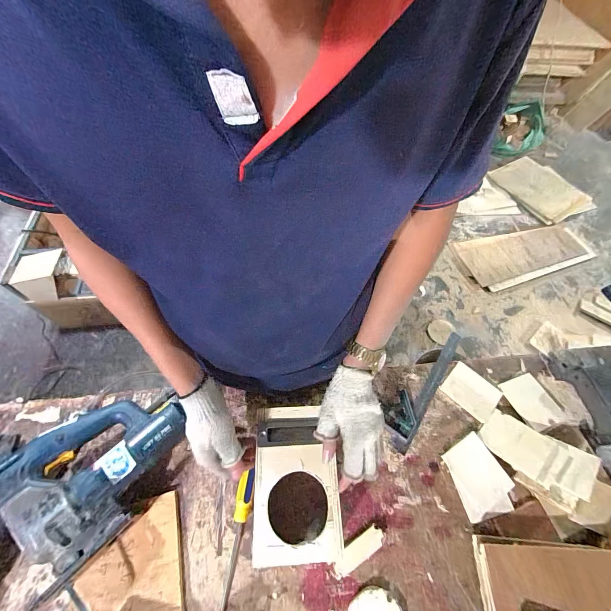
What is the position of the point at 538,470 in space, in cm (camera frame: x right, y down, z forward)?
(39.5, 28.0, 49.0)

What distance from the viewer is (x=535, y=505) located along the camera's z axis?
0.495 meters

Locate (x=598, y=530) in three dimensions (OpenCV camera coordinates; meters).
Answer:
(0.468, 0.359, 0.461)

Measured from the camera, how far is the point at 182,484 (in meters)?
0.495

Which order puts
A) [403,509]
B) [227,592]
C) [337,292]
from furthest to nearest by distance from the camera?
[403,509] > [227,592] > [337,292]

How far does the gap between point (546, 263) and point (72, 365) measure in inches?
99.86

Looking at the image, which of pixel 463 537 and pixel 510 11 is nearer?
pixel 510 11

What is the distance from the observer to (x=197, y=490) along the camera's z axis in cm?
49.2

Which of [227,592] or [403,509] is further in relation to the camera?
[403,509]

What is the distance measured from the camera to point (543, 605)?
393 mm

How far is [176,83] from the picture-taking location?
0.155m

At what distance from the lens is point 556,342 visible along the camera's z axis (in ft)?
4.685

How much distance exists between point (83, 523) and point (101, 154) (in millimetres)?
486

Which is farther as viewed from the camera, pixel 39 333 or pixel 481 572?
pixel 39 333

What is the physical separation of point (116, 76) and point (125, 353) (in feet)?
4.798

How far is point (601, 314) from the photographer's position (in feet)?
4.907

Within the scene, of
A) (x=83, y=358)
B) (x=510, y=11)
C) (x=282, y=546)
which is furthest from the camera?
(x=83, y=358)

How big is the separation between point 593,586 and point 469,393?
294mm

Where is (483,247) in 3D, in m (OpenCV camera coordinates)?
(1.096, -0.358, 1.773)

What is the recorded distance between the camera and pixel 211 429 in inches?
15.42

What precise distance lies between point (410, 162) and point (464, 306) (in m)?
1.556

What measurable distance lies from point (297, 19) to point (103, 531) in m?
0.609

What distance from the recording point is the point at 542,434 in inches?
20.97
